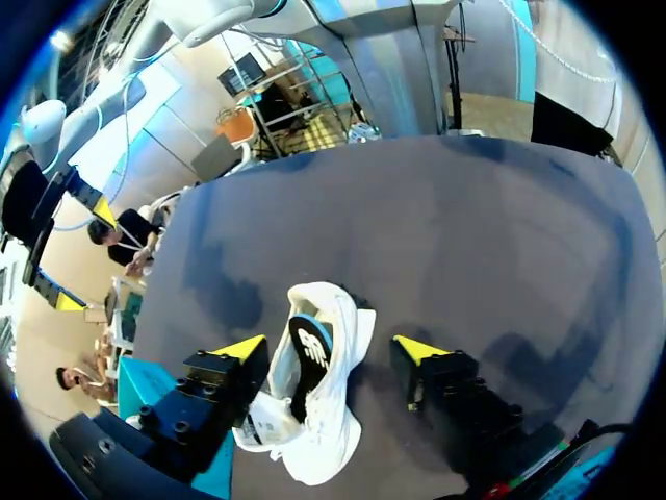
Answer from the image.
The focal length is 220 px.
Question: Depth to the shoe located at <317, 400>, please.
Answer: About 17.5 cm.

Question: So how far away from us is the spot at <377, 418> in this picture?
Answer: About 23.1 cm.

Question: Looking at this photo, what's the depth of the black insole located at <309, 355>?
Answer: About 24.3 cm.

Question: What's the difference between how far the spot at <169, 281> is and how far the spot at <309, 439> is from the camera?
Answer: About 39.8 cm.

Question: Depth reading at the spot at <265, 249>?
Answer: About 43.0 cm.

